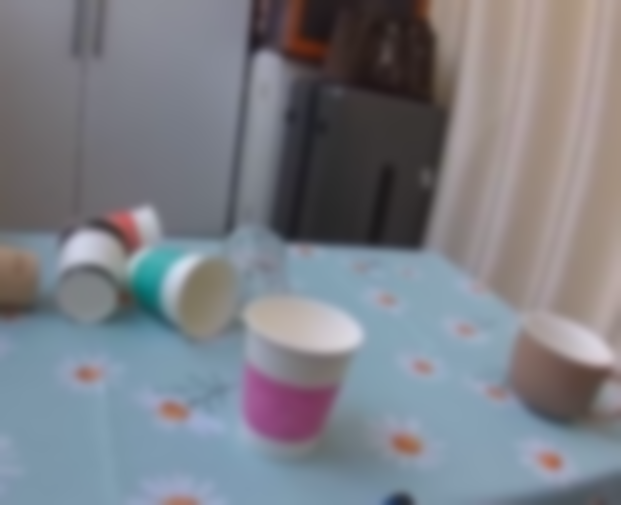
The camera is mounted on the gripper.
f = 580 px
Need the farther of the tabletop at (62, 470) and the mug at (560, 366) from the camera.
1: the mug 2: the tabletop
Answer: 1: the mug
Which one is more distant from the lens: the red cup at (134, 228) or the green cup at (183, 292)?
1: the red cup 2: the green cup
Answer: 1: the red cup
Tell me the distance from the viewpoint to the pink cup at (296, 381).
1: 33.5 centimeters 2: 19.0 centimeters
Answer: 1: 33.5 centimeters
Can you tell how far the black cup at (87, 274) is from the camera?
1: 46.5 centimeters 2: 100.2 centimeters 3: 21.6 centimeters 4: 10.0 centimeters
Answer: 1: 46.5 centimeters
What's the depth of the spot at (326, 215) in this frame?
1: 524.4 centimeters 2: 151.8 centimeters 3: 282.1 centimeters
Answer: 2: 151.8 centimeters
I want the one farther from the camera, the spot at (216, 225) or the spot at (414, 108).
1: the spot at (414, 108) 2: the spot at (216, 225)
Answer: 2: the spot at (216, 225)
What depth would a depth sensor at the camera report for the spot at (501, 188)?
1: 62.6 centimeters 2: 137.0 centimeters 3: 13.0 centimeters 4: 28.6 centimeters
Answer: 2: 137.0 centimeters
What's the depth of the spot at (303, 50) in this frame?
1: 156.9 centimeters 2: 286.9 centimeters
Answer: 1: 156.9 centimeters
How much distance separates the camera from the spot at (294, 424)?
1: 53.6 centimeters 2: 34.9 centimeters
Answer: 2: 34.9 centimeters
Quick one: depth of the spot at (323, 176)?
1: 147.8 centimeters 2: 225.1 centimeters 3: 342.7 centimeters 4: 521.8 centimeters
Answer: 1: 147.8 centimeters
